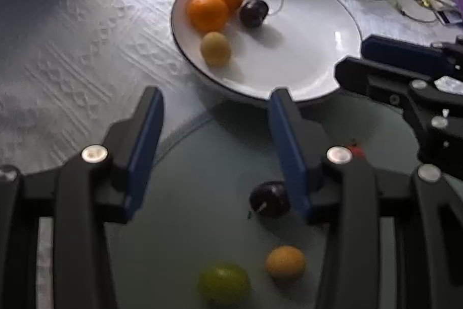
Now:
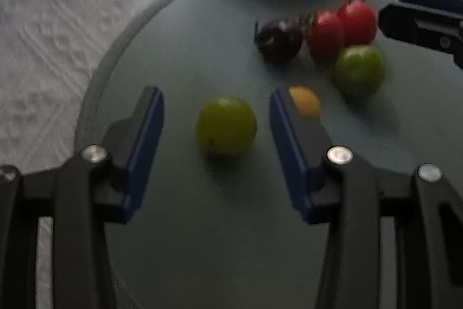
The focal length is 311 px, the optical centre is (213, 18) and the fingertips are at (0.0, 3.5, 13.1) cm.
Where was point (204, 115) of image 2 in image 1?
[205, 280]
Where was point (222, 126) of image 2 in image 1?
[221, 290]
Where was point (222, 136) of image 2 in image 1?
[221, 296]
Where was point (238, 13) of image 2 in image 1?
[233, 165]
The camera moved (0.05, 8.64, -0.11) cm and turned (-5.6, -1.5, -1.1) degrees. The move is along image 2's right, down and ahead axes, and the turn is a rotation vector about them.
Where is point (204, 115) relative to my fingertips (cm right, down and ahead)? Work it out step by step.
In image 1: (205, 280)
Lens distortion: too large to triangulate
Depth by eye ≈ 13.8 cm
Right of the camera ≈ -0.4 cm
Down from the camera ≈ 4.5 cm
From the fingertips = (right, down, depth) - fingertips = (-0.4, 4.5, 13.8) - (0.0, 3.5, 13.1) = (-0.4, 1.0, 0.7) cm
Between the fingers? maybe
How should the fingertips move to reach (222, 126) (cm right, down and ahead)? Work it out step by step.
In image 1: (221, 290)
Lens distortion: too large to triangulate
Depth by eye ≈ 13.3 cm
Right of the camera ≈ 0.4 cm
Down from the camera ≈ 4.8 cm
From the fingertips = (right, down, depth) - fingertips = (0.4, 4.8, 13.3) - (0.0, 3.5, 13.1) = (0.4, 1.3, 0.2) cm
Between the fingers? maybe
